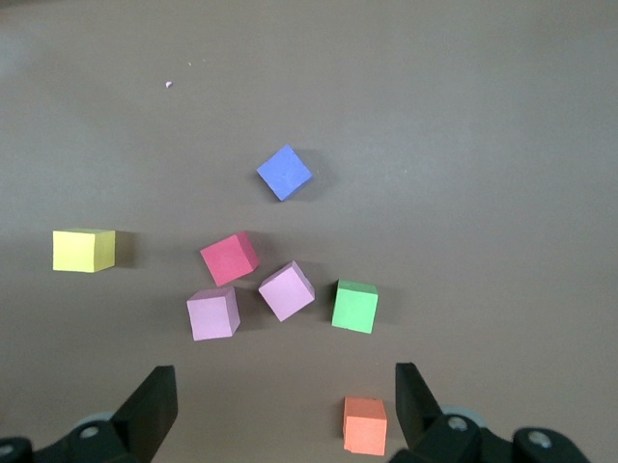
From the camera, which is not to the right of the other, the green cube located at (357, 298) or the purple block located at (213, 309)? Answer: the purple block
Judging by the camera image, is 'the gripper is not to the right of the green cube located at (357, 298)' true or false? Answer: true
